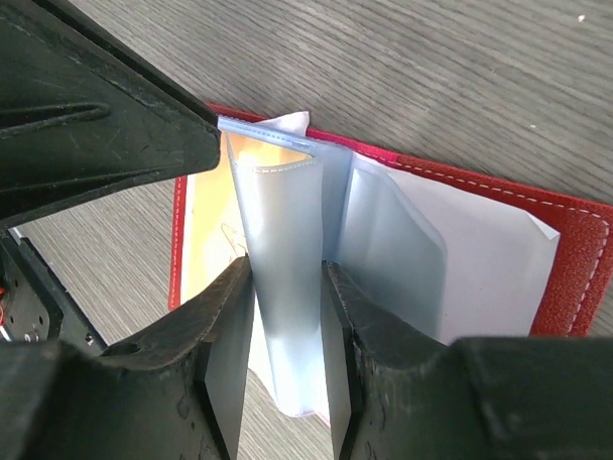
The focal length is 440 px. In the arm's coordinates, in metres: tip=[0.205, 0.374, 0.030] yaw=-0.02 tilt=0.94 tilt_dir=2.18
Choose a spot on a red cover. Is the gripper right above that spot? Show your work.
Red cover: pixel (590, 223)
Spot straight below the gripper: (308, 260)
Offset right in the picture ≈ 0.085 m
Offset up in the picture ≈ 0.024 m
Picture right, in the arm's axes = (cos(yaw), sin(yaw)) = (cos(-0.02), sin(-0.02)) = (1.000, -0.020)
Picture up, in the arm's axes = (-sin(yaw), cos(yaw)) = (0.020, 1.000)
Move = offset right * picture right + offset up * picture up = 0.085 * (1.000, -0.020) + 0.024 * (0.020, 1.000) = (0.085, 0.022) m
New position = tip + move = (0.205, 0.374) + (0.085, 0.022) = (0.290, 0.396) m
Length of the move = sqrt(0.085^2 + 0.022^2) = 0.088 m
Lined up (within 0.02 m)? 0.088 >= 0.02, so no
